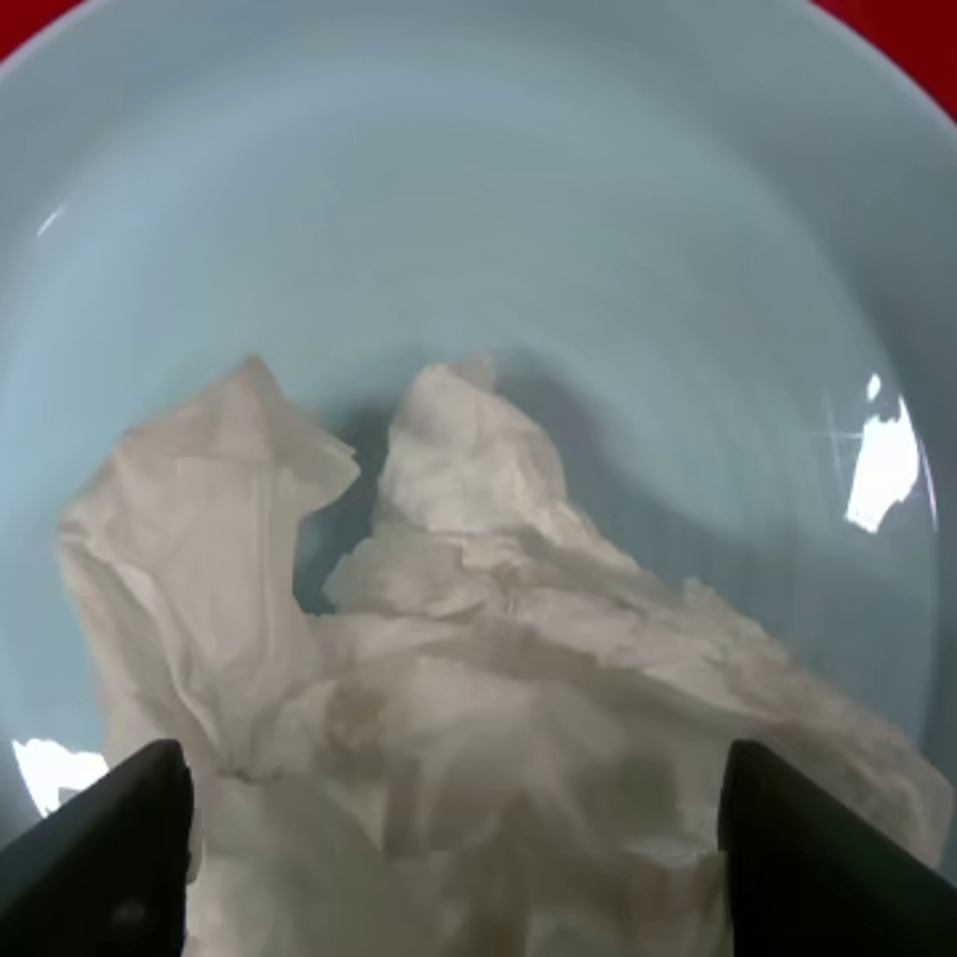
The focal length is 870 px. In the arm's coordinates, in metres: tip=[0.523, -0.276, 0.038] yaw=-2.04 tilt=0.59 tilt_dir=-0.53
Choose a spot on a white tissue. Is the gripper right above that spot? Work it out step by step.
White tissue: pixel (458, 740)
Going straight down, the gripper lands at: (455, 786)
Error right in the image ≈ 0.000 m
Error up in the image ≈ 0.006 m
Image right, in the arm's axes = (cos(yaw), sin(yaw)) = (cos(-2.04), sin(-2.04)) = (-0.452, -0.892)
Image up, in the arm's axes = (-sin(yaw), cos(yaw)) = (0.892, -0.452)
Move = error right * image right + error up * image up = 0.000 * (-0.452, -0.892) + 0.006 * (0.892, -0.452) = (0.005, -0.003) m
Goal = tip + move = (0.523, -0.276) + (0.005, -0.003) = (0.528, -0.279) m
Distance to move = sqrt(0.005^2 + (-0.003)^2) = 0.006 m
Lined up (within 0.02 m)? 0.006 < 0.02, so yes
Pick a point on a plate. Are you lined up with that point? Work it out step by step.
Plate: pixel (641, 198)
Going straight down, the gripper lands at: (455, 786)
Error right in the image ≈ 0.031 m
Error up in the image ≈ 0.087 m
Image right, in the arm's axes = (cos(yaw), sin(yaw)) = (cos(-2.04), sin(-2.04)) = (-0.452, -0.892)
Image up, in the arm's axes = (-sin(yaw), cos(yaw)) = (0.892, -0.452)
Move = error right * image right + error up * image up = 0.031 * (-0.452, -0.892) + 0.087 * (0.892, -0.452) = (0.064, -0.067) m
Goal = tip + move = (0.523, -0.276) + (0.064, -0.067) = (0.587, -0.343) m
Distance to move = sqrt(0.064^2 + (-0.067)^2) = 0.093 m
Lined up (within 0.02 m)? 0.093 >= 0.02, so no
